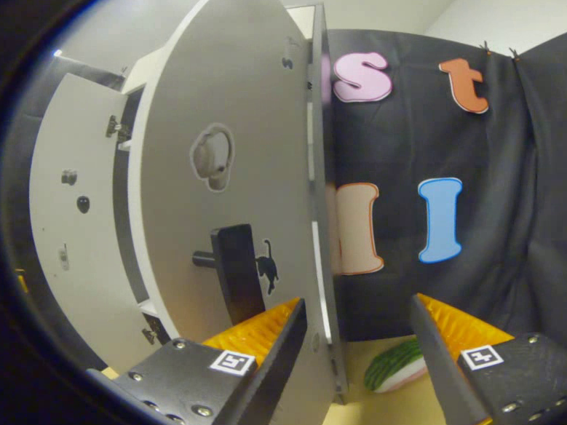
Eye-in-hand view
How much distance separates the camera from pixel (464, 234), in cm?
61.4 cm.
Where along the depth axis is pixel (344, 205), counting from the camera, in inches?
26.9 in.
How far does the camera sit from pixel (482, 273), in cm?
59.7 cm.
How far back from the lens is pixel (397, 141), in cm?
63.0 cm.
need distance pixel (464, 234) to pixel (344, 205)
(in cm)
44.4 cm.
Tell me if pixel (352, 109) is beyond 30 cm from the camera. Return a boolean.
True
